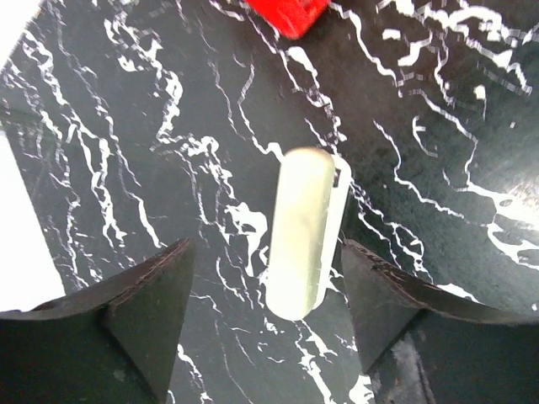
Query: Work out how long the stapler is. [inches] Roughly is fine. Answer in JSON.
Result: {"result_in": 4}
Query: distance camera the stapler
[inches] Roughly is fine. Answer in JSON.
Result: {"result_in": 7}
